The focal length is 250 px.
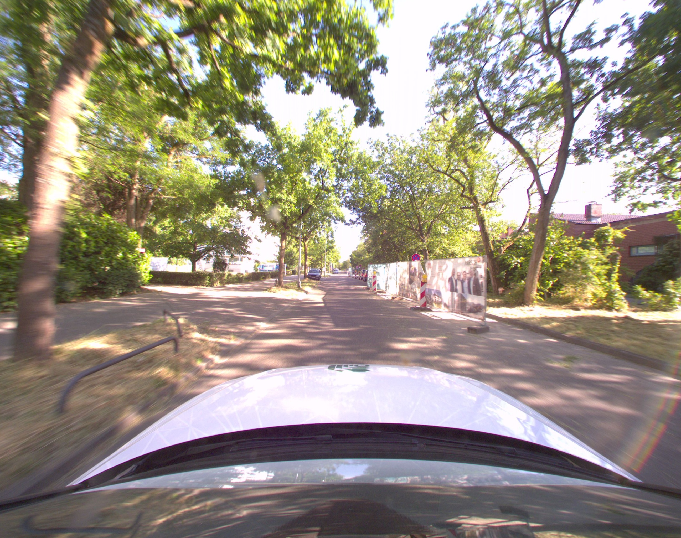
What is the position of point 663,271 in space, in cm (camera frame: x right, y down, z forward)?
(2155, 25, 1727)

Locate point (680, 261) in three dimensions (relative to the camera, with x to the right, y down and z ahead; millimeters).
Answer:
(21490, -360, 16336)

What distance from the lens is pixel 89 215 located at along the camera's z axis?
9647 millimetres

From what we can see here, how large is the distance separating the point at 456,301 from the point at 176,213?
576 inches

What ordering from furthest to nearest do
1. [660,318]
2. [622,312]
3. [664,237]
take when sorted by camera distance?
[664,237] > [622,312] > [660,318]

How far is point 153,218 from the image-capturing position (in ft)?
46.1

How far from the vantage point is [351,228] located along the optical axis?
21.8 metres

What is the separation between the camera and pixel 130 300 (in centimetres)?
931

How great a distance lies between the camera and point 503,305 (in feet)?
34.2

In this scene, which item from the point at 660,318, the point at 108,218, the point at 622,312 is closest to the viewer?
the point at 660,318

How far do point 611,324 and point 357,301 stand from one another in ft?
27.7

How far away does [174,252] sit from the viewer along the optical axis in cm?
2336

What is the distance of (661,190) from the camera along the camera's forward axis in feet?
39.5

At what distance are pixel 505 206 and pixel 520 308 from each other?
47.1 feet

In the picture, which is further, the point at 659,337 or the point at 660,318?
the point at 660,318

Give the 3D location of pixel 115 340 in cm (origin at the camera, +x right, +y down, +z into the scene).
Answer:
(-387, 122, 430)

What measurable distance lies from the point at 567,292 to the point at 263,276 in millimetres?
26507

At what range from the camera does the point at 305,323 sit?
7322 millimetres

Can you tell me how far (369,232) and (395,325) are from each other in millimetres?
35015

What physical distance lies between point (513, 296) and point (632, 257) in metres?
19.9

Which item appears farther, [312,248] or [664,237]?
[312,248]

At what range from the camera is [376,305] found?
36.0 feet

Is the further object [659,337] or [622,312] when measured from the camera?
[622,312]
